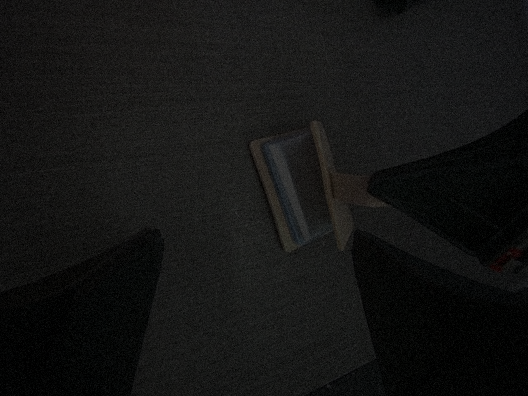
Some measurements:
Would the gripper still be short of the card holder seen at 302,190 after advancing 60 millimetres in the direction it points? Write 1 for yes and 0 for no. 1
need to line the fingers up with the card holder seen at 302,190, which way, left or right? Right
